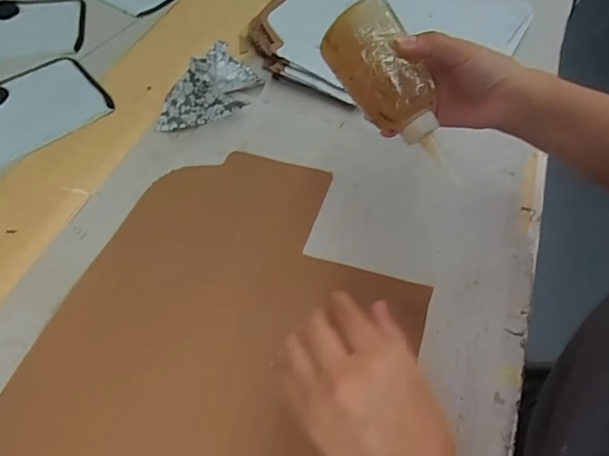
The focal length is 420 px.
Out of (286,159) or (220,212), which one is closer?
(220,212)

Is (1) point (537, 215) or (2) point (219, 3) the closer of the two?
(1) point (537, 215)

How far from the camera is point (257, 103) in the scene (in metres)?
0.525

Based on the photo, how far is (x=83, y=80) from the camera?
54.6 cm

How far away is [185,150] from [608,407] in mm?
446

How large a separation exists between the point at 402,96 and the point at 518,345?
0.238 m

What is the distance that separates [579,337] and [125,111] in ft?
1.678

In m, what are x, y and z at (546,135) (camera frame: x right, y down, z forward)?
(0.204, -0.078, 0.364)

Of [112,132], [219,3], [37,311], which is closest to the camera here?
[37,311]

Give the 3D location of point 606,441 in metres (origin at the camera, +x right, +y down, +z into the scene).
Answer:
(0.161, 0.114, 0.224)

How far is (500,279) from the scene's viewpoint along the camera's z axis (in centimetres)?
40.7

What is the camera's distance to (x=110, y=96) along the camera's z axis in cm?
53.2

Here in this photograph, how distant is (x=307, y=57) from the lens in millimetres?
765

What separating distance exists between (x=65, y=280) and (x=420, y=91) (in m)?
0.367

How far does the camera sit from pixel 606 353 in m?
0.253

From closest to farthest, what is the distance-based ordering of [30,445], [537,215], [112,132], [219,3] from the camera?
[30,445] → [537,215] → [112,132] → [219,3]

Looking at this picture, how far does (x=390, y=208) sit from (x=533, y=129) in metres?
0.145

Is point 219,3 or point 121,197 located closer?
point 121,197

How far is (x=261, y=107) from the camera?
524mm

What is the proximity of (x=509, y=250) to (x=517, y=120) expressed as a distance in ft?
0.432

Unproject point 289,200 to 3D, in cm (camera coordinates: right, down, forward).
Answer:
(-1.6, -2.9, 46.2)

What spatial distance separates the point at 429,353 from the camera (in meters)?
0.368

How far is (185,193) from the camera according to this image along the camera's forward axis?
0.453 m
